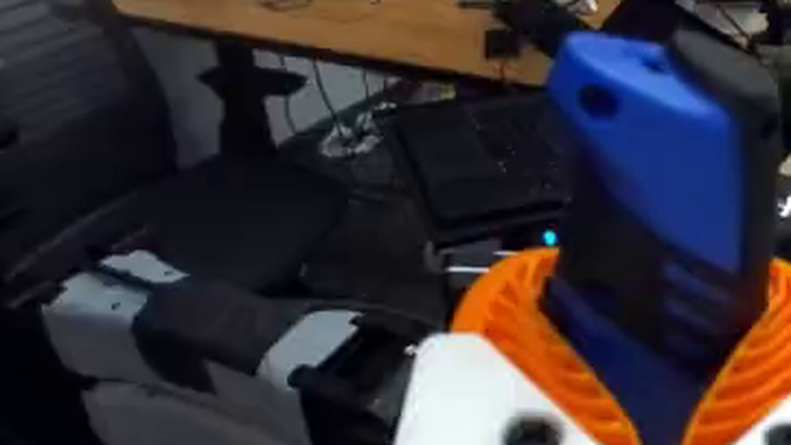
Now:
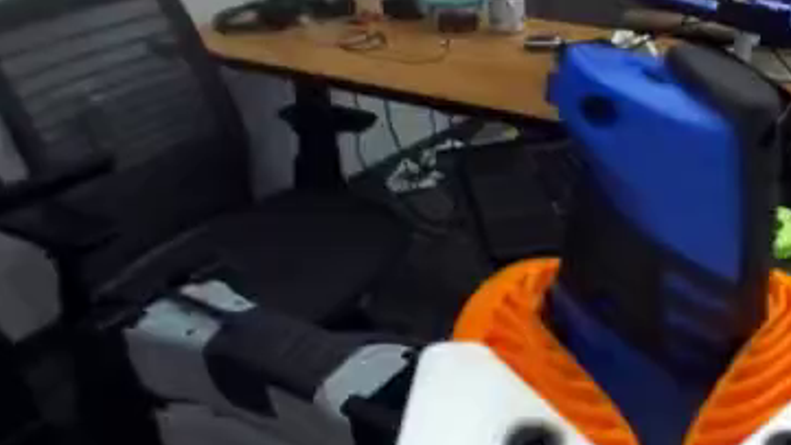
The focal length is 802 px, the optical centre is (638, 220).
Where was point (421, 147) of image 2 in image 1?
[355, 110]
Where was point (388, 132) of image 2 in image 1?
[319, 94]
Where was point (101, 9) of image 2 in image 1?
out of view
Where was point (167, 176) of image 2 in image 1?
[81, 146]
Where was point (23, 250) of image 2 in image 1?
out of view
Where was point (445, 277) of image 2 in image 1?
[386, 244]
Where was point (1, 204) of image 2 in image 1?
out of view
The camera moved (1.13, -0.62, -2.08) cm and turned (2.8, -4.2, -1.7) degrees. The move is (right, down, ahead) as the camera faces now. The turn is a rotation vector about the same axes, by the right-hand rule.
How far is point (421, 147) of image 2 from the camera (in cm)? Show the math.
In image 1: (355, 110)
Lens distortion: small
Corrected for the turn = (355, 110) rotated by (-2.8, 4.2, 1.7) degrees = (424, 144)
Disparity in x = 424 - 421 = 3 px, too small to triangulate
Depth: about 308.0 cm
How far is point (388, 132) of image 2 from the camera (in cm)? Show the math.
In image 1: (319, 94)
Lens distortion: small
Corrected for the turn = (319, 94) rotated by (-2.8, 4.2, 1.7) degrees = (390, 128)
Disparity in y = 128 - 132 = -4 px, too small to triangulate
Depth: about 293.1 cm
